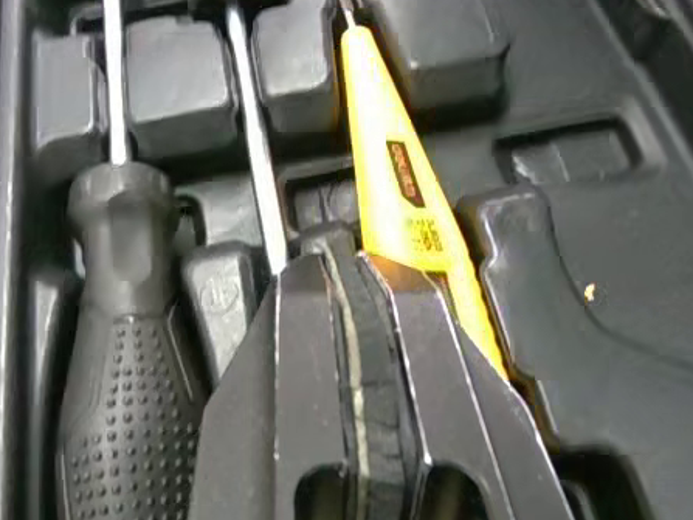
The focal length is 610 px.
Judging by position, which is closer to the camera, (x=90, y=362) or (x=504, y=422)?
(x=504, y=422)

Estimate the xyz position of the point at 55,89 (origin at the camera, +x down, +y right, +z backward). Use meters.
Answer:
(-0.036, -0.061, -0.125)

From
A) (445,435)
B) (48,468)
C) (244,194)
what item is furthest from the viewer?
(244,194)

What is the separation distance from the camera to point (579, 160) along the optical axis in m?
0.12

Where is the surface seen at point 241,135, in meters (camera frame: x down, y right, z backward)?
(-0.026, -0.022, -0.126)

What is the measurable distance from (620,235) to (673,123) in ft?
0.10

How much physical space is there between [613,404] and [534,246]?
0.096ft

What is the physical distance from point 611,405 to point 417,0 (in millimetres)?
88

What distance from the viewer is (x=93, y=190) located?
4.41 inches

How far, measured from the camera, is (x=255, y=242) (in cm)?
12.1

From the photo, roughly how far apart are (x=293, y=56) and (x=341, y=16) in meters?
0.02

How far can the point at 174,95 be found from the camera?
0.12m

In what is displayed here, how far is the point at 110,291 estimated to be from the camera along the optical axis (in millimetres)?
104

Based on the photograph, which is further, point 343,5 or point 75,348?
point 343,5

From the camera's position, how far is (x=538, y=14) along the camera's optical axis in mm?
139

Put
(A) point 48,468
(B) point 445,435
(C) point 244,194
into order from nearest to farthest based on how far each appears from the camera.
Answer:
(B) point 445,435 < (A) point 48,468 < (C) point 244,194

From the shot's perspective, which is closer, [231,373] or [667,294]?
[231,373]

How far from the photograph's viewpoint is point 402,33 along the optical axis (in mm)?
126

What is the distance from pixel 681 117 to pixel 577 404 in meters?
0.07

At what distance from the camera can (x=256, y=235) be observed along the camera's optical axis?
0.400 ft

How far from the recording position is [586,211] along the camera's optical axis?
0.385 ft

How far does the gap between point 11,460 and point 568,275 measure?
0.317 ft

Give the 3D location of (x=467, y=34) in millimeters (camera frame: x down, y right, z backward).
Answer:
(-45, 24, -125)
